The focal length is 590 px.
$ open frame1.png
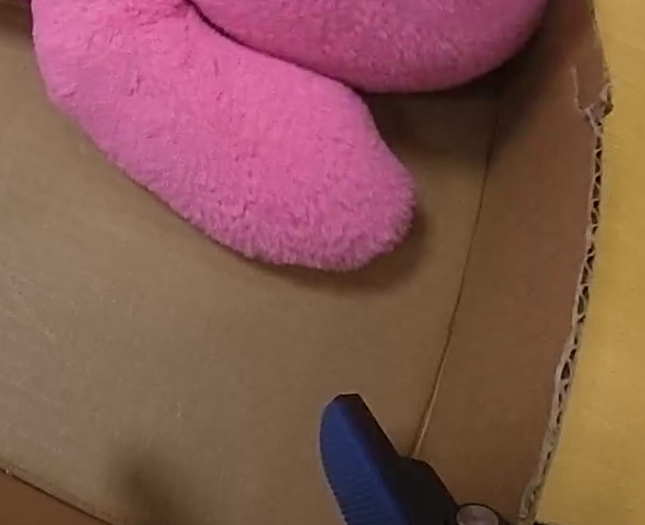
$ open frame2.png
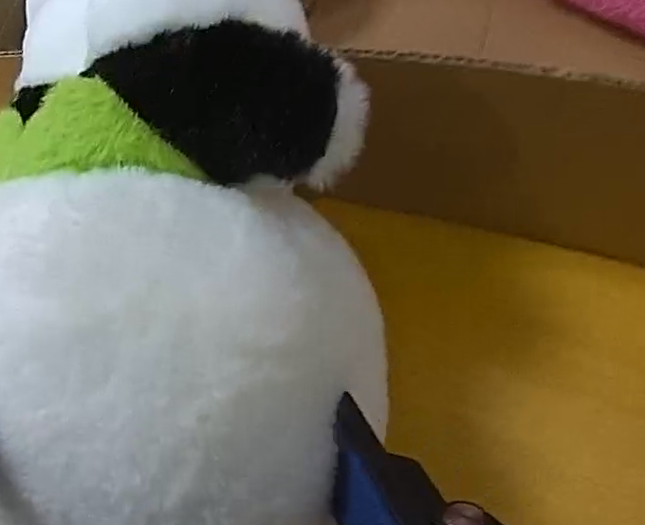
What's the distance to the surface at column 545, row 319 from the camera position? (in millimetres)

188

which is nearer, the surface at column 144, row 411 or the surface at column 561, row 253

surface at column 144, row 411

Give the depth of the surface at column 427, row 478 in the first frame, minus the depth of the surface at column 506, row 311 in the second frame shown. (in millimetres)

-101

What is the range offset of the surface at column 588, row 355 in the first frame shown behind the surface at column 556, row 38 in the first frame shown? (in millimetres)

33

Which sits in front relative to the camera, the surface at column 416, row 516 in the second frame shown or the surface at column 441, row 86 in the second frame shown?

surface at column 416, row 516 in the second frame shown

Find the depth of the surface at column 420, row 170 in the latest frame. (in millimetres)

195

